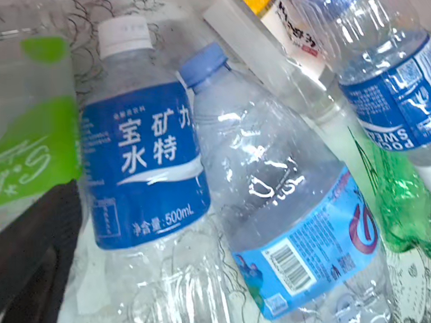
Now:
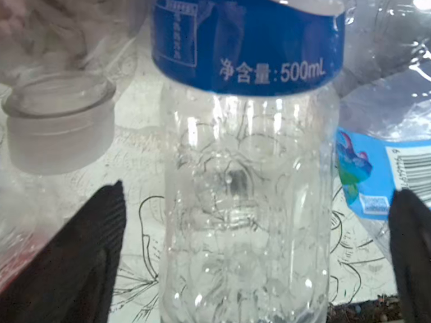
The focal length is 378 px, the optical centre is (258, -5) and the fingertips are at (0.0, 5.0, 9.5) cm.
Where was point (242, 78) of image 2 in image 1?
[145, 231]
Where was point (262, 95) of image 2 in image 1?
[159, 237]
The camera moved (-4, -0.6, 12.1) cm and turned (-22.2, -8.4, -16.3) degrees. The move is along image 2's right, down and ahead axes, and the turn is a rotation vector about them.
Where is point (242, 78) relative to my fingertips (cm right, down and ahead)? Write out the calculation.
In image 1: (145, 231)
Lens distortion: small, but non-square pixels can throw off triangulation
Depth by eye: about 10.5 cm
Right of the camera = (x - centre x) * depth / focal length = (242 - 258) * 10.5 / 378 = -0.4 cm
Down from the camera = (y - centre y) * depth / focal length = (78 - (-5)) * 10.5 / 378 = 2.3 cm
From the fingertips = (right, down, depth) - fingertips = (-0.4, 2.3, 10.5) - (0.0, 5.0, 9.5) = (-0.4, -2.7, 1.0) cm
Between the fingers? no
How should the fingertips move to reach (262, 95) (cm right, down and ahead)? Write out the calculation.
In image 1: (159, 237)
Lens distortion: small, but non-square pixels can throw off triangulation
Depth by eye: about 10.6 cm
Right of the camera: about 0.1 cm
Down from the camera: about 2.6 cm
From the fingertips = (right, down, depth) - fingertips = (0.1, 2.6, 10.6) - (0.0, 5.0, 9.5) = (0.1, -2.4, 1.1) cm
Between the fingers? no
